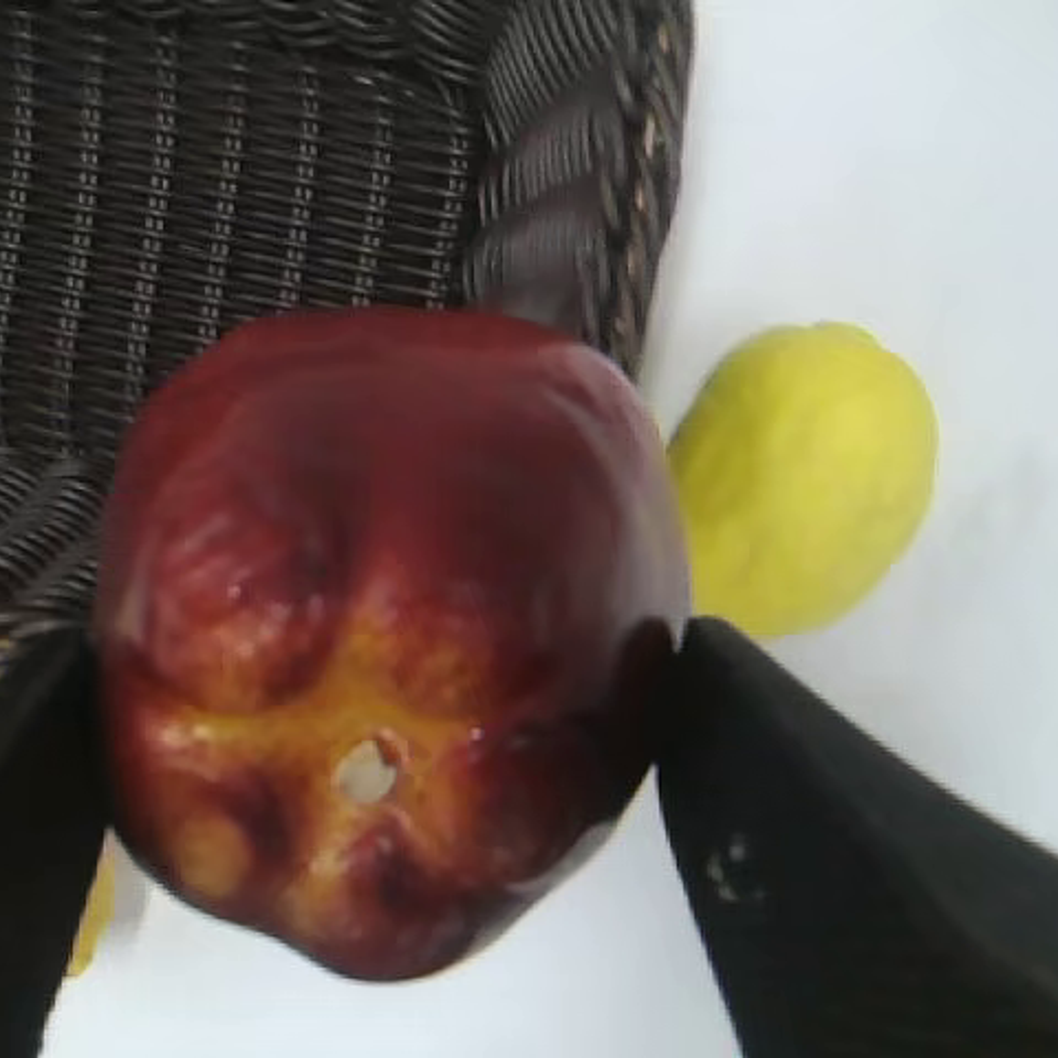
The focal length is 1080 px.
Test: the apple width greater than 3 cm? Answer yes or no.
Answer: Yes.
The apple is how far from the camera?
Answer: 9.0 cm.
